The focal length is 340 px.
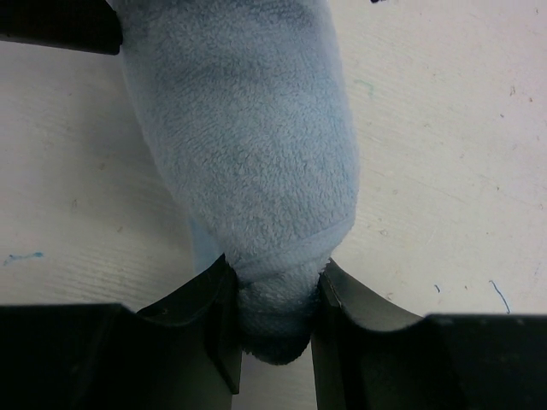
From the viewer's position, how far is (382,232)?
19.1cm

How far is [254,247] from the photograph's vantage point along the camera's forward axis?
0.096m

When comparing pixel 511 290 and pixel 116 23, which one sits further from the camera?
pixel 511 290

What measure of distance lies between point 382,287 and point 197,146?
0.443 ft

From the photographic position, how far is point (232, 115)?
97 millimetres

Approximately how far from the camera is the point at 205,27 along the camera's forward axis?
3.87 inches

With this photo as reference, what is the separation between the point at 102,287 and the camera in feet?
0.516

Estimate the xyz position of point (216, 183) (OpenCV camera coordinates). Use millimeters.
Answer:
(-19, -8, 99)

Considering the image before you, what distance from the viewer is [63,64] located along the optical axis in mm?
162

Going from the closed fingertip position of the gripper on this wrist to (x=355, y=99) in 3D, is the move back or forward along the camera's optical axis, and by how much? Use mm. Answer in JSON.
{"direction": "forward", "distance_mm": 46}

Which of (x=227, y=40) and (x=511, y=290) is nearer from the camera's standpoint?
(x=227, y=40)

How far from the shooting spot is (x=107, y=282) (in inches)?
6.21

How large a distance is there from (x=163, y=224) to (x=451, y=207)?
0.166 metres

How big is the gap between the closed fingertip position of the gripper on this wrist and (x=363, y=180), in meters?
0.073

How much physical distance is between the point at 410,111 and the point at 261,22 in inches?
5.30

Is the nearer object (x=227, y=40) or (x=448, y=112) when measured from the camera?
(x=227, y=40)

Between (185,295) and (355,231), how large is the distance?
4.76 inches

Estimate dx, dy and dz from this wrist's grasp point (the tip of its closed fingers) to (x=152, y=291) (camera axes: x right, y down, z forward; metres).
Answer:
(-0.060, 0.021, 0.012)

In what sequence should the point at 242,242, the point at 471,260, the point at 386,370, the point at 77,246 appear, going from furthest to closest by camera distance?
the point at 471,260, the point at 77,246, the point at 242,242, the point at 386,370

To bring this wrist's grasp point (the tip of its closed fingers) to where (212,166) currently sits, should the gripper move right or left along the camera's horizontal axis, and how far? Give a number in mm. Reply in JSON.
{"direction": "left", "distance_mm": 19}

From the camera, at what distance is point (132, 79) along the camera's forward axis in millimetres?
113

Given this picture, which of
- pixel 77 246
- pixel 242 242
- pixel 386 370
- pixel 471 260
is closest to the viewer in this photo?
pixel 386 370

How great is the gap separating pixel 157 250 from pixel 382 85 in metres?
0.157

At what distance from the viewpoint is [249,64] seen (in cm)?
9.8

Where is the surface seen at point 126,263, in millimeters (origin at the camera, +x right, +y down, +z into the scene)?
(-74, 26, 160)

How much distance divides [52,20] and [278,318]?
0.110 meters

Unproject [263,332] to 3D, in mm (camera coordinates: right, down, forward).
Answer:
(-5, 36, 100)
